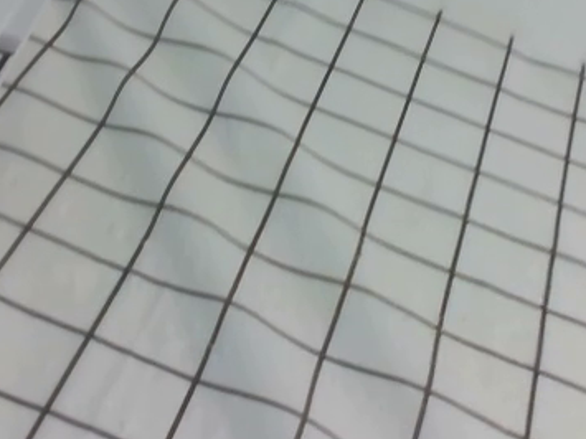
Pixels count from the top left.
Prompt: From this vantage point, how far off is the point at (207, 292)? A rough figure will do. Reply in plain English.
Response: Close to 447 mm.

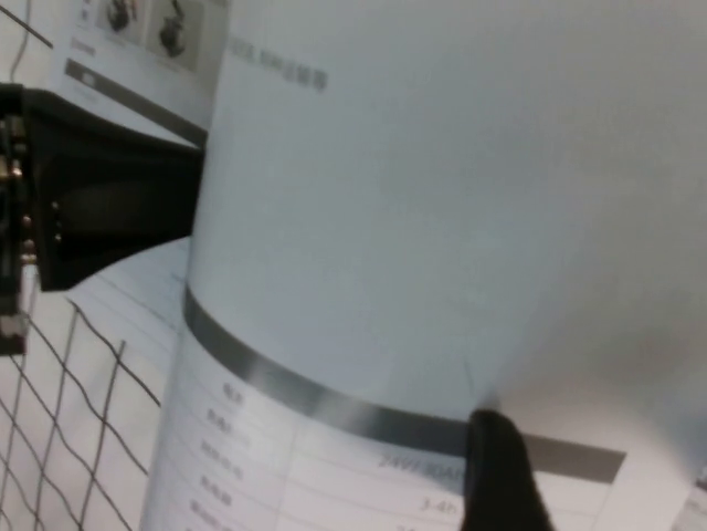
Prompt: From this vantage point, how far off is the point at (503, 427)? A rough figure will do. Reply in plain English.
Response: Close to 107 mm.

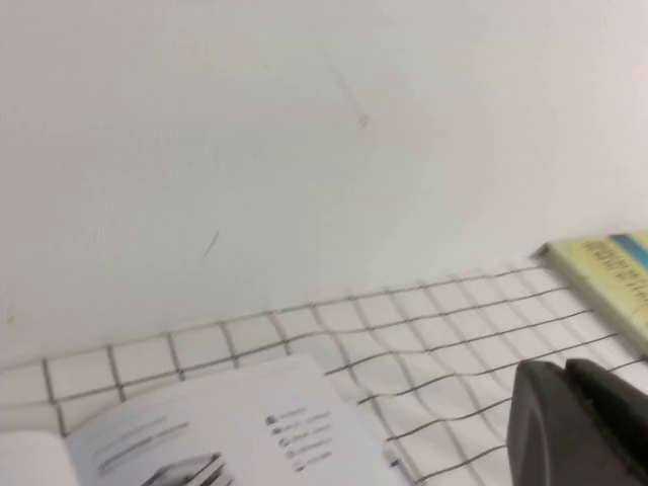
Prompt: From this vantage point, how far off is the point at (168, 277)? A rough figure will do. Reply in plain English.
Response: Close to 483 mm.

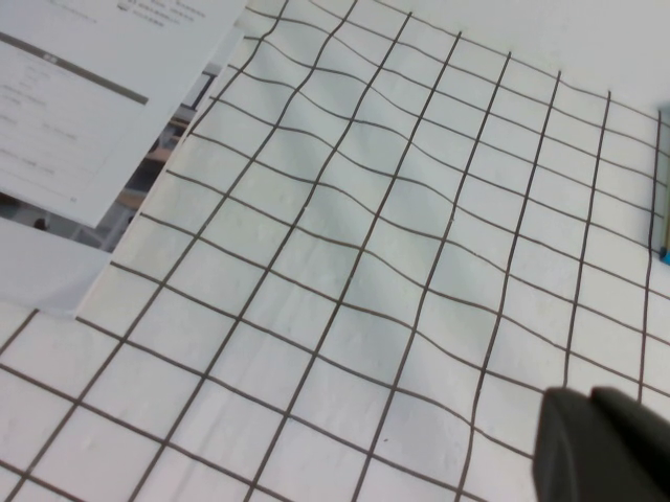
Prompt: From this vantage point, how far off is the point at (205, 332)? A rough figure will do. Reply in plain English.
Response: Close to 355 mm.

